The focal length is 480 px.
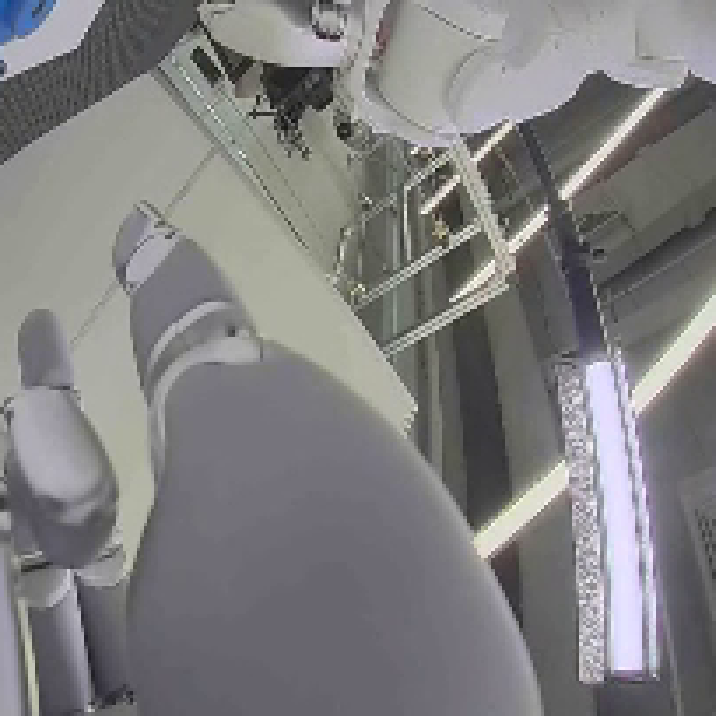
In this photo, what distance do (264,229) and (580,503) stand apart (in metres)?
1.134

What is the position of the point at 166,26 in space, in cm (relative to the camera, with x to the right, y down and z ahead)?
(-23.8, -38.6, 58.3)

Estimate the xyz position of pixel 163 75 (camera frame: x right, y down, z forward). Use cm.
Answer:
(-54.9, -72.4, 130.9)

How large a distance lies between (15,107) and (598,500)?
0.808 m

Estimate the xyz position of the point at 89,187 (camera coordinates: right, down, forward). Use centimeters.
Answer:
(-67.9, -38.4, 109.1)

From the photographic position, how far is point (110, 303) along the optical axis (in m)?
1.120

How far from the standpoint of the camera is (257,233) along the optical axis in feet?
4.872

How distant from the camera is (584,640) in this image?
0.596 metres

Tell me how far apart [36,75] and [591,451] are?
78.3 centimetres

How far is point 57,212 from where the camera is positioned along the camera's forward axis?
1.006 m

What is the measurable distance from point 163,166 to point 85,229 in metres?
0.328

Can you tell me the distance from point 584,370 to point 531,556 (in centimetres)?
206.4

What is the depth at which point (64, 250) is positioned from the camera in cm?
102.2

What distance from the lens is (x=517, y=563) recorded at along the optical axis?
101.51 inches

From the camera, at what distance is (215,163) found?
1430 millimetres

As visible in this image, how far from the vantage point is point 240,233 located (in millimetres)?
1465

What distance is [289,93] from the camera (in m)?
2.092
